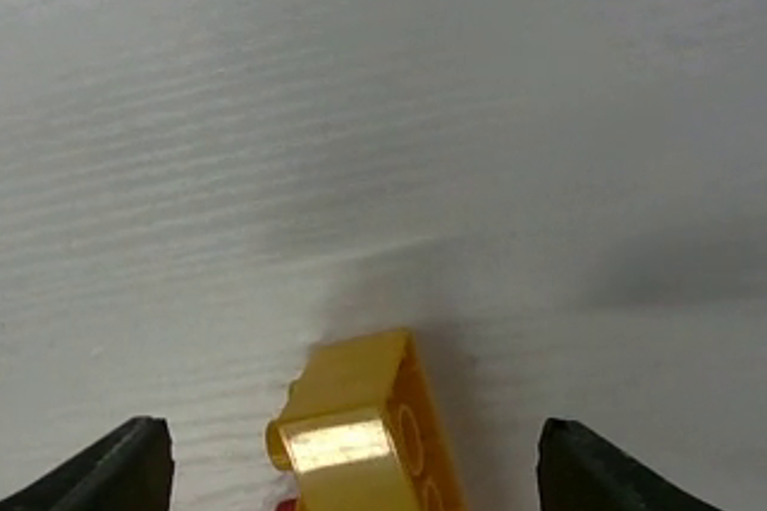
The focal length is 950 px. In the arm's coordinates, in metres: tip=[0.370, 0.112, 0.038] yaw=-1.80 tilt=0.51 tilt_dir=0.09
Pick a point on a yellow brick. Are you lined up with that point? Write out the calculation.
Yellow brick: at (354, 433)
Spot straight below the gripper: (350, 440)
Offset right in the image ≈ 0.001 m
Offset up in the image ≈ 0.002 m
Image right, in the arm's axes = (cos(yaw), sin(yaw)) = (cos(-1.80), sin(-1.80)) = (-0.227, -0.974)
Image up, in the arm's axes = (-sin(yaw), cos(yaw)) = (0.974, -0.227)
Move = offset right × image right + offset up × image up = 0.001 × (-0.227, -0.974) + 0.002 × (0.974, -0.227) = (0.002, -0.001) m
Target = tip + move = (0.370, 0.112) + (0.002, -0.001) = (0.372, 0.111) m
Distance to move = √(0.002² + (-0.001)²) = 0.002 m
Lined up (within 0.02 m)? 0.002 < 0.02, so yes
